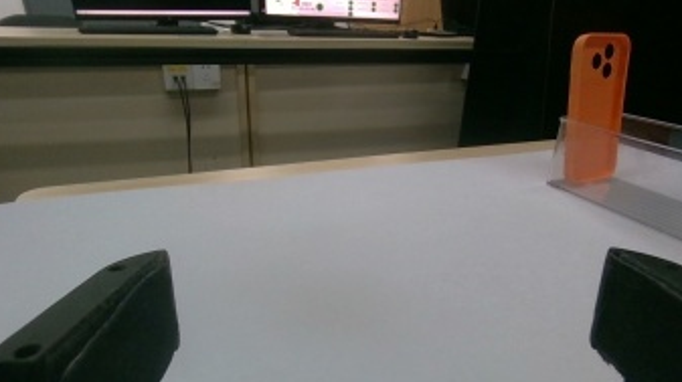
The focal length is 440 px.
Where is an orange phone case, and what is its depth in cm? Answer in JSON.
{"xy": [600, 49], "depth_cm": 45.1}
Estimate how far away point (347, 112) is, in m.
1.691
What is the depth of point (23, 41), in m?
1.151
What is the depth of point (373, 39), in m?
1.564
